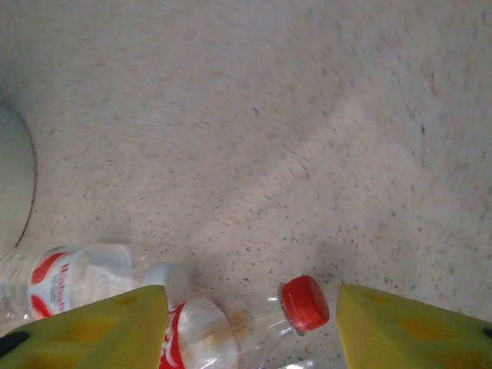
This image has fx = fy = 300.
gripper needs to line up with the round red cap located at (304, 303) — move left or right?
Right
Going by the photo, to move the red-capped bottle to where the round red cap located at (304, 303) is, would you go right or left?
Right
